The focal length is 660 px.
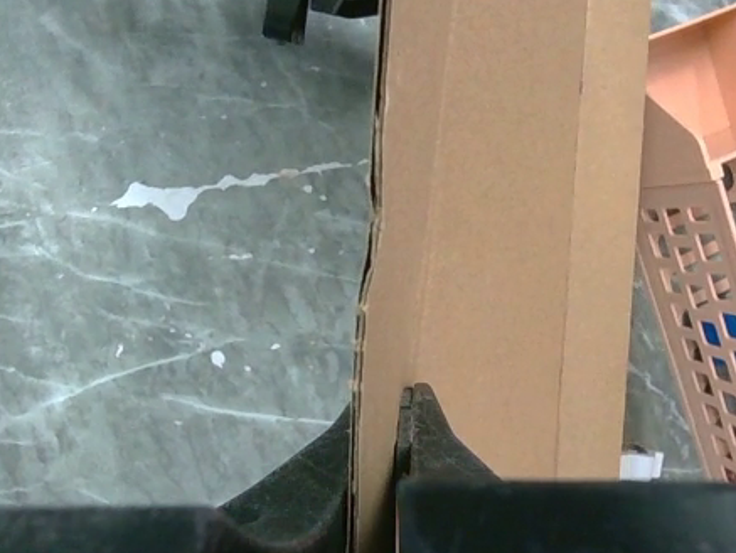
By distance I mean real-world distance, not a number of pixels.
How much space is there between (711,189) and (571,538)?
29.0 cm

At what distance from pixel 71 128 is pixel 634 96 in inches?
9.96

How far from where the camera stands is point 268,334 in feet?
1.12

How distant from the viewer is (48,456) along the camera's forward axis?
1.086 ft

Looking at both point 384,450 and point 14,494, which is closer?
point 384,450

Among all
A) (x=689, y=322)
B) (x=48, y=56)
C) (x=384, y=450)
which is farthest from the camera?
(x=689, y=322)

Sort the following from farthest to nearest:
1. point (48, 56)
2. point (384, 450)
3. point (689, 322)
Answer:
1. point (689, 322)
2. point (48, 56)
3. point (384, 450)

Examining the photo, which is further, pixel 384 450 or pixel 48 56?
pixel 48 56

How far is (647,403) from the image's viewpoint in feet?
1.23

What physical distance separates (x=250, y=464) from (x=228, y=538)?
320mm

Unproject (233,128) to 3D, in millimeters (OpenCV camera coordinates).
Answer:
(-65, -71, 333)

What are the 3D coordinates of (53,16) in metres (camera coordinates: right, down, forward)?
(-0.143, -0.118, 0.319)

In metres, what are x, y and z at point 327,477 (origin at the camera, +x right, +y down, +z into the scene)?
(-0.005, 0.028, 0.090)

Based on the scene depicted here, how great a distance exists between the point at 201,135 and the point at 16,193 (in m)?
0.09

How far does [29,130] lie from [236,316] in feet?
0.41

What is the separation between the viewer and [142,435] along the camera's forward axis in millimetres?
337

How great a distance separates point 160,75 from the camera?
0.33m

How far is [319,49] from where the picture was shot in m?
0.34

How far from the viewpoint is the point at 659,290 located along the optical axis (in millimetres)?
357

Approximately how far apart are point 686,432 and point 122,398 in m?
0.32

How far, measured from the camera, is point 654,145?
0.31m

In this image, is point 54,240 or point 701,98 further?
point 701,98

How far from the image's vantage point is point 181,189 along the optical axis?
331mm
